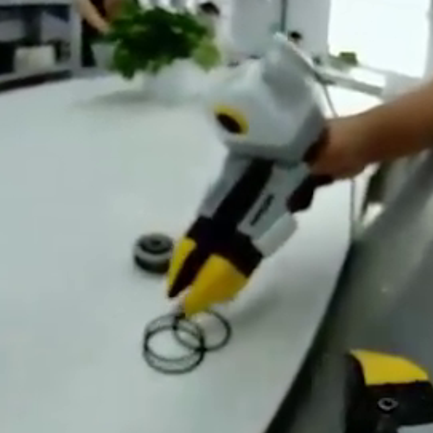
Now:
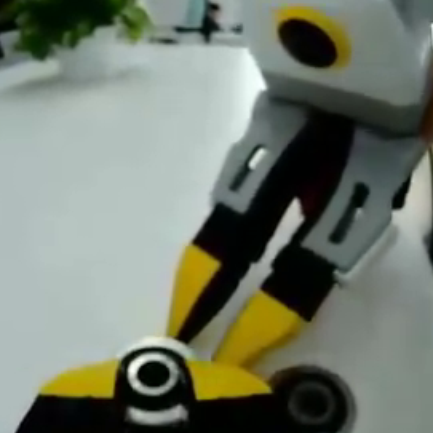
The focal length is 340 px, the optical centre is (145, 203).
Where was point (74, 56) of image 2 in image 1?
[154, 80]
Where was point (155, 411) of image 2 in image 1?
[151, 256]
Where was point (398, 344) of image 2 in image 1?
[292, 276]
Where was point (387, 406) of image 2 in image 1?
[269, 298]
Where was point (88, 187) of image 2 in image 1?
[148, 175]
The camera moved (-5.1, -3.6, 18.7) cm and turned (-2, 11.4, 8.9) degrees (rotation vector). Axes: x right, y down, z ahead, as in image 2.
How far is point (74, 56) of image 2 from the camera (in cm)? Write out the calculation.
In image 1: (154, 80)
Lens distortion: too large to triangulate
Depth by eye ~ 70.1 cm
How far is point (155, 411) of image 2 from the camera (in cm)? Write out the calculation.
In image 1: (151, 256)
Lens distortion: too large to triangulate
Depth by eye ~ 10.7 cm
